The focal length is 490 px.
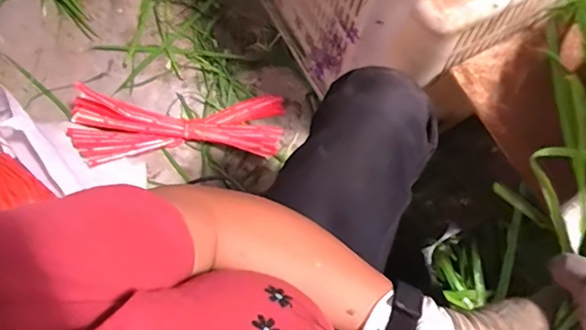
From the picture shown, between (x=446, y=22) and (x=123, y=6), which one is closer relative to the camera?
(x=446, y=22)

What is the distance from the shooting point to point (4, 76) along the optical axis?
849 millimetres

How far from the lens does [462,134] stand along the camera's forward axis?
0.808 meters

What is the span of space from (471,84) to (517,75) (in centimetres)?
5.4

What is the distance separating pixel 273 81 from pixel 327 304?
1.769ft

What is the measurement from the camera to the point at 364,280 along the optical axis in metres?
0.374

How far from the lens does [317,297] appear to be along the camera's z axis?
1.194ft

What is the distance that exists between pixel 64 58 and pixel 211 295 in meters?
0.772

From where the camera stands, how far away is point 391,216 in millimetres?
461

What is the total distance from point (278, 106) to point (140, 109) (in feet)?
0.757

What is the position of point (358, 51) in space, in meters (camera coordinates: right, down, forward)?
(0.085, -0.147, 0.638)

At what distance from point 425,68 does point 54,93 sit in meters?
0.637

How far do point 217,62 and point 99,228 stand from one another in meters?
0.586

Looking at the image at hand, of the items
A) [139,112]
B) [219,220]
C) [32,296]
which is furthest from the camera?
[139,112]

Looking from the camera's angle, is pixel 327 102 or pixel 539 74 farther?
pixel 539 74

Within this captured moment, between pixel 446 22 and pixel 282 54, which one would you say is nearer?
pixel 446 22

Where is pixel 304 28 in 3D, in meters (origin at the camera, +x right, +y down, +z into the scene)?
(0.018, -0.217, 0.782)

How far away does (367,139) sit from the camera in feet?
1.413

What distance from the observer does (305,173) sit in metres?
0.447

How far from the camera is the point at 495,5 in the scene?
0.476 meters

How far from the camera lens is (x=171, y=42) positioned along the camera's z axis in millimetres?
858

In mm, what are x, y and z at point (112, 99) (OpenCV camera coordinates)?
(-302, -109, 816)

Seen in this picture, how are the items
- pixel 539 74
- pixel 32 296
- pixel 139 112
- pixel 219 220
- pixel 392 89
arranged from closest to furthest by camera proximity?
pixel 32 296 < pixel 219 220 < pixel 392 89 < pixel 539 74 < pixel 139 112
